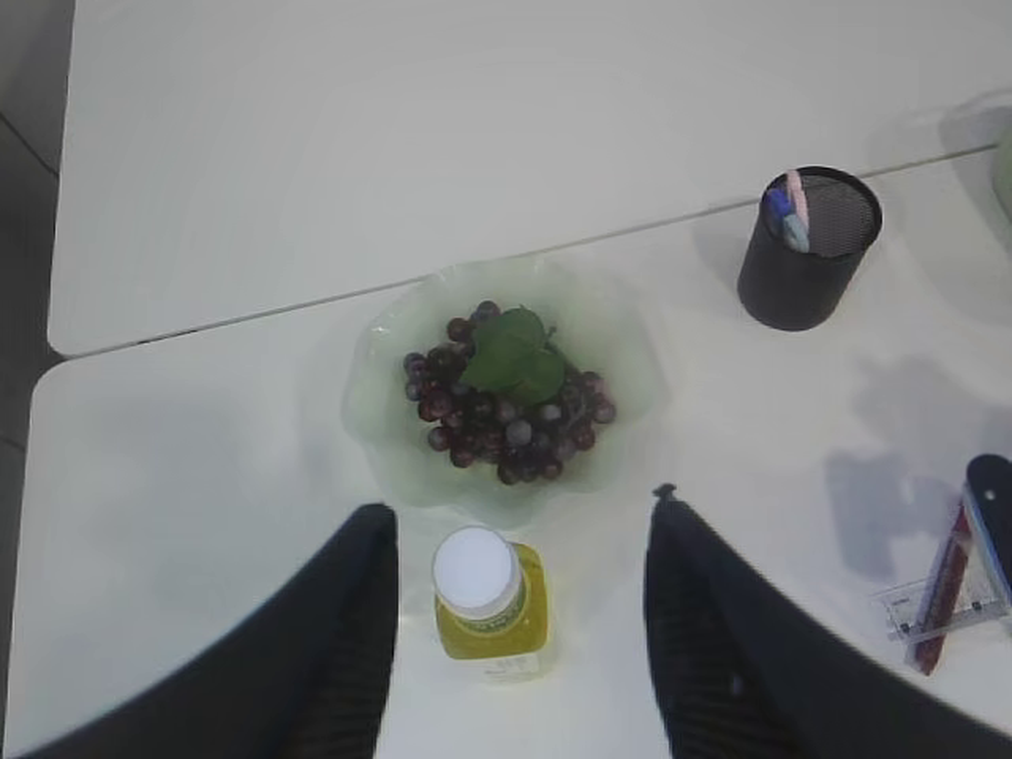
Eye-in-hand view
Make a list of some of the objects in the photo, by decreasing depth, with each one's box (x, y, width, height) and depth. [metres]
clear bowl: [343, 256, 324, 259]; 0.601 m
black mesh pen holder: [737, 166, 145, 164]; 0.577 m
dark grape bunch: [403, 300, 214, 185]; 0.560 m
green object: [460, 308, 105, 97]; 0.552 m
pen: [786, 169, 24, 60]; 0.541 m
pen: [767, 187, 43, 66]; 0.541 m
pen: [914, 501, 57, 174]; 0.515 m
bottle with white cap: [433, 527, 116, 155]; 0.352 m

